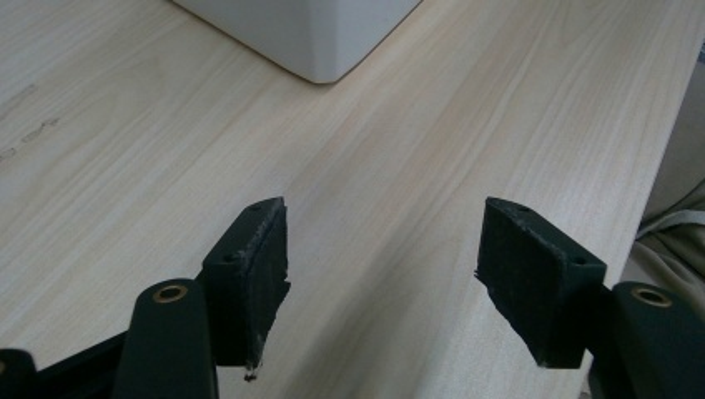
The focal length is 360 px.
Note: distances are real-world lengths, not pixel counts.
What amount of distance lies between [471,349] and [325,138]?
114 millimetres

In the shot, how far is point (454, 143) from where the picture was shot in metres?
0.179

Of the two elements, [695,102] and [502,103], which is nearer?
[502,103]

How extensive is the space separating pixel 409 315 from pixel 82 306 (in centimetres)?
13.1

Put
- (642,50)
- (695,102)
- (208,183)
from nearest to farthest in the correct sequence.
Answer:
(208,183) < (642,50) < (695,102)

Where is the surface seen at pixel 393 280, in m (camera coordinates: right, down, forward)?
(0.018, 0.034, 0.151)

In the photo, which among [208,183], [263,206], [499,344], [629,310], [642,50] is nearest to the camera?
[629,310]

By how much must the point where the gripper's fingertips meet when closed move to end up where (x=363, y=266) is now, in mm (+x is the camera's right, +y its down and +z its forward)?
(-5, 22, 40)

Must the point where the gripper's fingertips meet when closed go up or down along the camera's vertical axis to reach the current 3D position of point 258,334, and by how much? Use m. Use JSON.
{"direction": "down", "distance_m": 0.021}

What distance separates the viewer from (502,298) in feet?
0.293

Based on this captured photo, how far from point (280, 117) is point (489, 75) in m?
0.117

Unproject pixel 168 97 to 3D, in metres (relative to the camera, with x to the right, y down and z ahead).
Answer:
(-0.094, -0.053, 0.185)

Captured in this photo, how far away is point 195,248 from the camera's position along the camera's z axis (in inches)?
6.04

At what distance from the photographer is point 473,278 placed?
6.00 inches

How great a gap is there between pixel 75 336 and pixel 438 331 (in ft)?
0.464

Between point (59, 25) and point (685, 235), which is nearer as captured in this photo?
point (59, 25)

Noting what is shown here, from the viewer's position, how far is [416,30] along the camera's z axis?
21.1 centimetres

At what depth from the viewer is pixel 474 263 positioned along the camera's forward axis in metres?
0.155

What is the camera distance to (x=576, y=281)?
0.069 metres

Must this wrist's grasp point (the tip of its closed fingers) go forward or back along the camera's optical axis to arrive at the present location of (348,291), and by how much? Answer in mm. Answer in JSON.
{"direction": "forward", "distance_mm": 36}

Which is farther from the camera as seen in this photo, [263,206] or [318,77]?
[318,77]

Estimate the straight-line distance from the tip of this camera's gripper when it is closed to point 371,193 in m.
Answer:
0.055

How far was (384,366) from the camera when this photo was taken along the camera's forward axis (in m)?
0.138

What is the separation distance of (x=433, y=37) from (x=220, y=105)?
12.6 centimetres

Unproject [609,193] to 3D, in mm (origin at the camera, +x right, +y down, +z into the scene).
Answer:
(125, -3, 172)

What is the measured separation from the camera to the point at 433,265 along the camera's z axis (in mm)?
154

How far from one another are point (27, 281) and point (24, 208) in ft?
0.113
